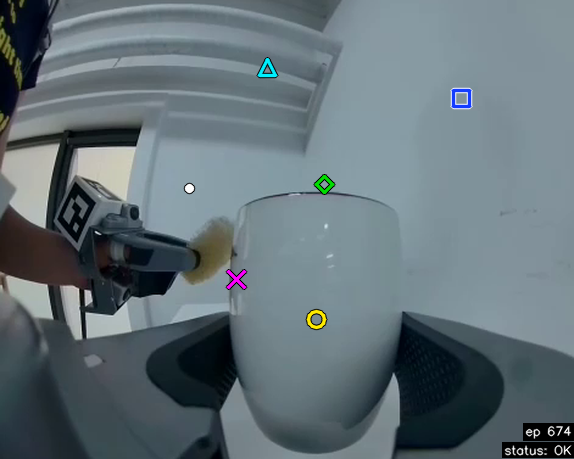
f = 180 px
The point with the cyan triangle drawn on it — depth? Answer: 36 in.
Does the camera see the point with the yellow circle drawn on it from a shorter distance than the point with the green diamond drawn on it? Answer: Yes.
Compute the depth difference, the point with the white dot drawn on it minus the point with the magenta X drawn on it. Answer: 38 in.
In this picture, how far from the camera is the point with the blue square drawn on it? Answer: 9 in.
